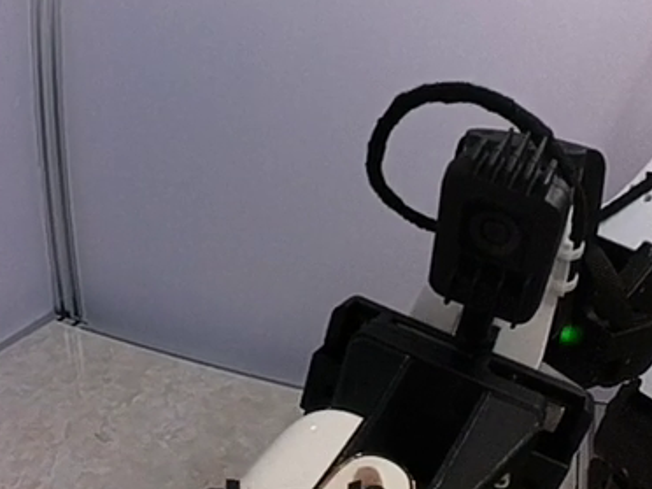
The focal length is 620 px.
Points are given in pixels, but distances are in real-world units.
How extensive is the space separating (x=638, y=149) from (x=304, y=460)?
22.51 inches

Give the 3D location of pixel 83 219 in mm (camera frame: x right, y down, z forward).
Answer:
(-352, -33, 853)

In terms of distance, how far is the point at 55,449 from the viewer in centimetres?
56.6

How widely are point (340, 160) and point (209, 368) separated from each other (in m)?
0.30

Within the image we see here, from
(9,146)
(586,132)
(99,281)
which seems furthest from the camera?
(99,281)

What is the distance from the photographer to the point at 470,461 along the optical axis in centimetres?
16.5

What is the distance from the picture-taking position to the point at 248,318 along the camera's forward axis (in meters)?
0.80

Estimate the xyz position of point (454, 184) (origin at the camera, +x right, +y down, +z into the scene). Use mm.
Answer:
(34, -15, 160)

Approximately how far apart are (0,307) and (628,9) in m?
0.86

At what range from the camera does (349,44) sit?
2.129ft

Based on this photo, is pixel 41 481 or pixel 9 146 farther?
pixel 9 146

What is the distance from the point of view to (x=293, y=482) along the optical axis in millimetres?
133

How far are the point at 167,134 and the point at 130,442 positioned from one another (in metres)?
0.38

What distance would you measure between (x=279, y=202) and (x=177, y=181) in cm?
14.3

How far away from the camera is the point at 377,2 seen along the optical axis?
24.53 inches

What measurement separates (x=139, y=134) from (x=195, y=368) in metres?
0.31

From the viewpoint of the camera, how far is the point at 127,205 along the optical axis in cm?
81.6

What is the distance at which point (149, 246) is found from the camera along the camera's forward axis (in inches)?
32.46

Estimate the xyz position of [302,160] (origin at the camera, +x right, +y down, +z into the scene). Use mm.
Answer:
(-27, -97, 711)

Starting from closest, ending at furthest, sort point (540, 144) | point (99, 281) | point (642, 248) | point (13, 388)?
point (540, 144)
point (642, 248)
point (13, 388)
point (99, 281)

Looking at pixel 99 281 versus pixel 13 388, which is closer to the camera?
pixel 13 388

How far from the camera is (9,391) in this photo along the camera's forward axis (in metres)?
0.65

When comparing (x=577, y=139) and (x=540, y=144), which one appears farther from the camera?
(x=577, y=139)
